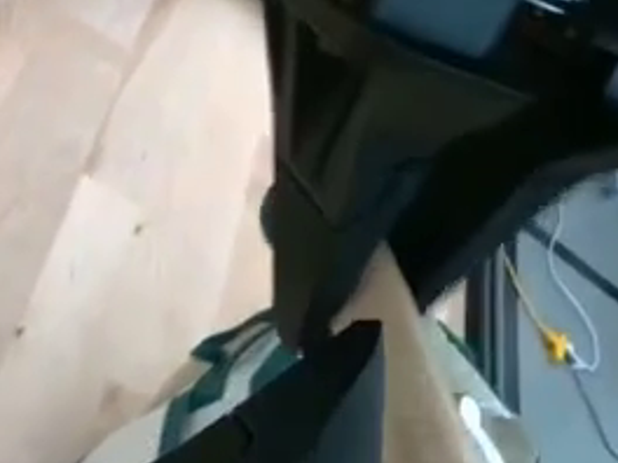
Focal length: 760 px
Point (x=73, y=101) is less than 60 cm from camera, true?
yes
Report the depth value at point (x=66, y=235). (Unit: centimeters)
about 39.3 cm
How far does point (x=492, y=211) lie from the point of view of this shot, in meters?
about 0.143 m
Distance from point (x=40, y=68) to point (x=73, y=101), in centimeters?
about 2.3 cm
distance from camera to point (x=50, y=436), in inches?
about 13.8 in
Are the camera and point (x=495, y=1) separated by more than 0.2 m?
no
